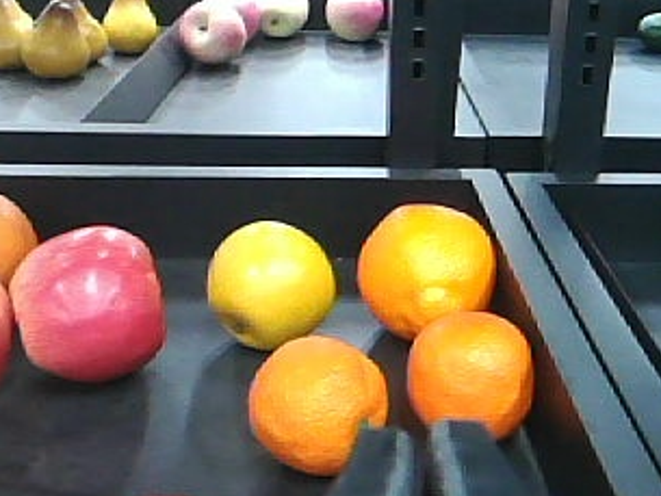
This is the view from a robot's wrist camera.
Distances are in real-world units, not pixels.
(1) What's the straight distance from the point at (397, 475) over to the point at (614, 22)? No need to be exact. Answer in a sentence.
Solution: That's roughly 76 centimetres.
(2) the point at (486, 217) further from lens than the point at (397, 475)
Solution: yes
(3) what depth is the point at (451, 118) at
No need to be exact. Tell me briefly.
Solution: Estimated at 88 centimetres.
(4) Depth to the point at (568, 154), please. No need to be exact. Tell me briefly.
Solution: Close to 85 centimetres.
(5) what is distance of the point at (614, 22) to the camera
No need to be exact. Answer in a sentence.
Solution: The point at (614, 22) sits about 81 centimetres away.
